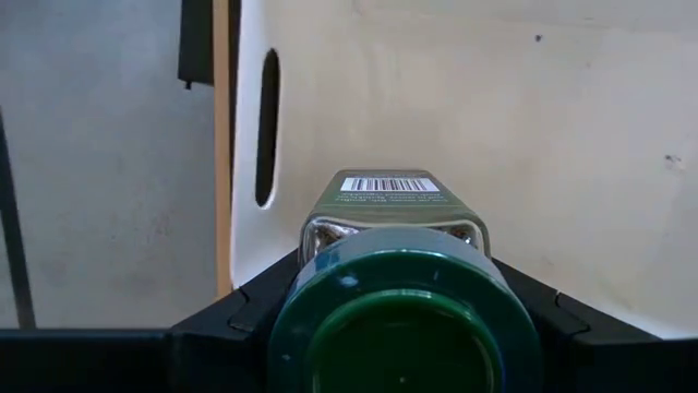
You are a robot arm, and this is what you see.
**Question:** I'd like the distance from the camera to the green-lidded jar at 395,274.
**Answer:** Roughly 2.3 inches

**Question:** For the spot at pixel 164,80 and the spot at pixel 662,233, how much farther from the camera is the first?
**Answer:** Roughly 28.8 inches

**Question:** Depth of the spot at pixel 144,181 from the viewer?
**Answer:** Roughly 38.5 inches

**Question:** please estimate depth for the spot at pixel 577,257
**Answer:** Roughly 7.0 inches

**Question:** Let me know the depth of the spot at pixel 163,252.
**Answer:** Roughly 40.1 inches

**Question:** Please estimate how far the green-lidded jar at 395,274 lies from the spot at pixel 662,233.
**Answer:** Roughly 7.2 inches

